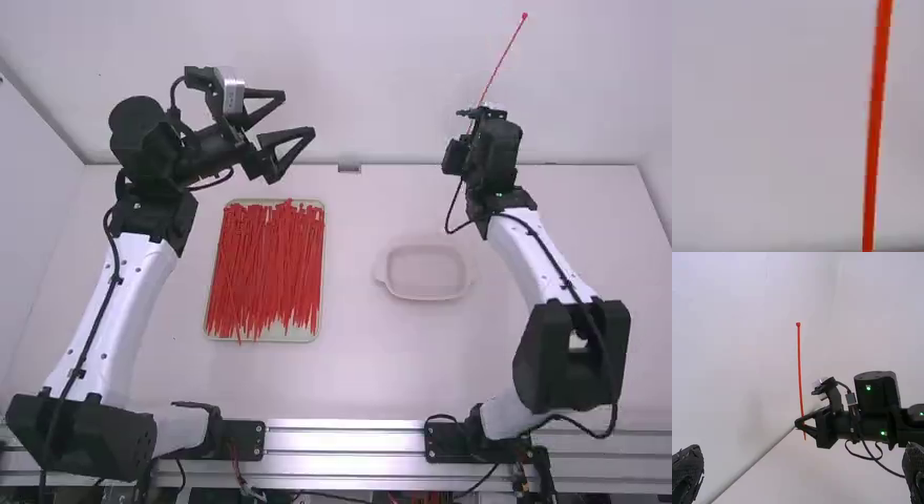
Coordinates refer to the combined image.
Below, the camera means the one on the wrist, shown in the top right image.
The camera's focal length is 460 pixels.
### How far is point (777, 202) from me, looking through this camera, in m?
Close to 0.394 m.

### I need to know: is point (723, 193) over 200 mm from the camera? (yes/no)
yes

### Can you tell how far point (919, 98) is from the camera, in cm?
Estimated at 30.6 cm.

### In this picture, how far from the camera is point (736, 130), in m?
About 0.343 m from the camera.

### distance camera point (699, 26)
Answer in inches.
That's 11.4 in.

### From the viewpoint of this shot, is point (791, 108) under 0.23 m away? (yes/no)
no

